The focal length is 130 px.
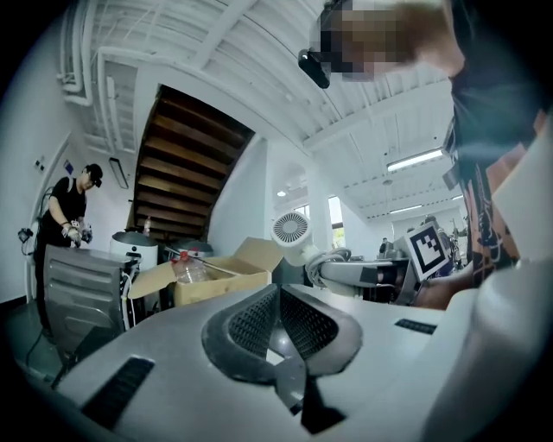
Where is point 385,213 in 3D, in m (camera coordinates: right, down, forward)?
(5.187, -0.298, 5.151)

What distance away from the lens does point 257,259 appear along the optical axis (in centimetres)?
101.0

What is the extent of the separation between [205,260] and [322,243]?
141.6cm

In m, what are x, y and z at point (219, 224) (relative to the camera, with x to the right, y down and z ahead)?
(-1.006, 0.072, 2.158)

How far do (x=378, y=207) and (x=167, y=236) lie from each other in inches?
260.08

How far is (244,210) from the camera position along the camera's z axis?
5.127 ft

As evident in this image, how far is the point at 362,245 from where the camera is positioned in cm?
600.5

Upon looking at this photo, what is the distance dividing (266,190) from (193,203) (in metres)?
1.55

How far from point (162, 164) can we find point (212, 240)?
1.50 m

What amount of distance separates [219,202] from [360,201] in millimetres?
4372

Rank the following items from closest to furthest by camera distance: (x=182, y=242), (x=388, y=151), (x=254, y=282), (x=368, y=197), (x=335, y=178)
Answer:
(x=254, y=282), (x=182, y=242), (x=388, y=151), (x=335, y=178), (x=368, y=197)

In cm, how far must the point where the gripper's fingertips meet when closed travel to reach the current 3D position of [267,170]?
144.6

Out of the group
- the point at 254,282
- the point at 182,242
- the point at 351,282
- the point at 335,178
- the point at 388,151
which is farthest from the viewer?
the point at 335,178

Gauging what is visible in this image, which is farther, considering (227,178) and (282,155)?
(282,155)

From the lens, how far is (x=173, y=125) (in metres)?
1.11

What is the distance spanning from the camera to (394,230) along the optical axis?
16.887 feet

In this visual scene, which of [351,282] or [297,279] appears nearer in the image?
[351,282]

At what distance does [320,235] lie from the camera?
1755mm

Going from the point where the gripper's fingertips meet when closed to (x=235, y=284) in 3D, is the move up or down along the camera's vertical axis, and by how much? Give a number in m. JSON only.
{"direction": "down", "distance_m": 0.306}

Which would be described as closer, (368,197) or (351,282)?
(351,282)

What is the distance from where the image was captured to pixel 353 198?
382.7 centimetres

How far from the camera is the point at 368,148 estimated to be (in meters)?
1.91

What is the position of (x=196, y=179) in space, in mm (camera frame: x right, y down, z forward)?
(-1192, -608, 1713)

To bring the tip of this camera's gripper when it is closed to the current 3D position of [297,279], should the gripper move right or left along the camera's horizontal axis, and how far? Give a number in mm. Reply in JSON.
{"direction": "right", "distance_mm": 250}

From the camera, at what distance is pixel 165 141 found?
3.996 ft

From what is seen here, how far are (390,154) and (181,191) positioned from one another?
3.78 metres

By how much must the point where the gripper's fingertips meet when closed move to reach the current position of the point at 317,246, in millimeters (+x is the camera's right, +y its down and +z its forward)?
(557, 317, 1635)
